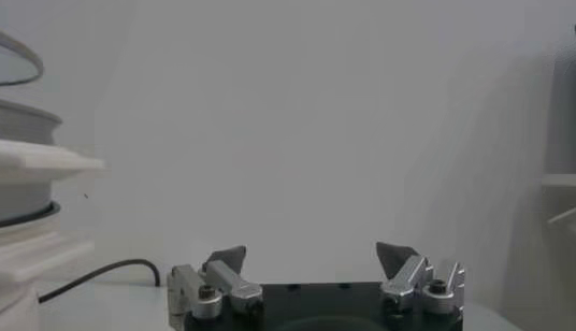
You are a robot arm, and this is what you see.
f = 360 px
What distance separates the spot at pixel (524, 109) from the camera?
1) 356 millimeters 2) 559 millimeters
2
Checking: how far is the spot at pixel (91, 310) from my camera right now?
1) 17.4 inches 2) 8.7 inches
1
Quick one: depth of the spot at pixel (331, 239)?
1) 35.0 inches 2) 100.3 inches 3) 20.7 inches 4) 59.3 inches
3
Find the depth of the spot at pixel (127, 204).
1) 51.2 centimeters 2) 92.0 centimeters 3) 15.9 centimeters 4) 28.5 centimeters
1
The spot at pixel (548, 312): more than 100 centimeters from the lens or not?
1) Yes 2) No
2
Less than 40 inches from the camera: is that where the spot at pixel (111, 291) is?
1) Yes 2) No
1
